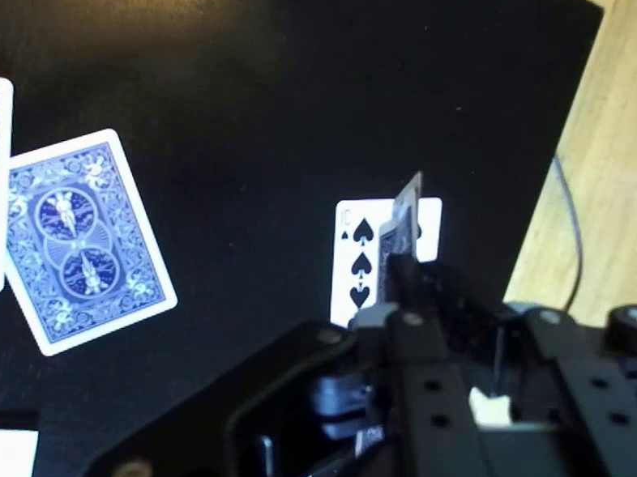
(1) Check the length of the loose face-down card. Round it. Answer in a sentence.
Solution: It measures roughly 9 centimetres.
